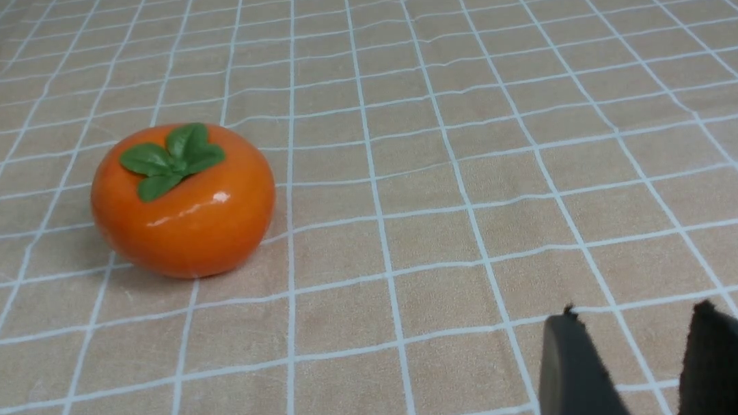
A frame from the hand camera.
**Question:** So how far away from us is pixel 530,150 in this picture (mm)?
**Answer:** 356

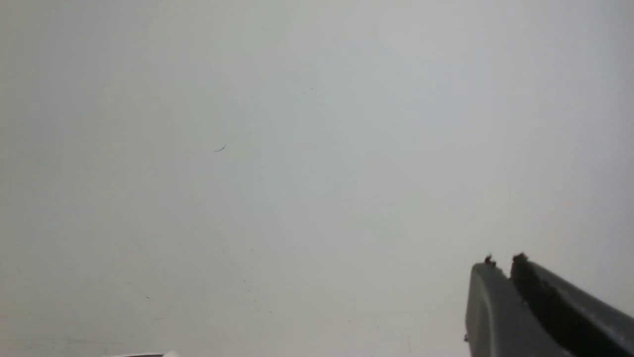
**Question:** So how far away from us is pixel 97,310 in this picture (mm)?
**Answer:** 822

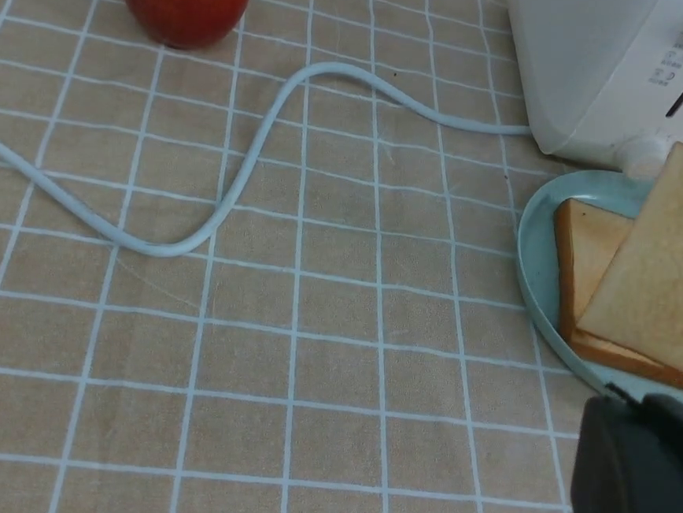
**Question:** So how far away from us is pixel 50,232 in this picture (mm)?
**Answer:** 363

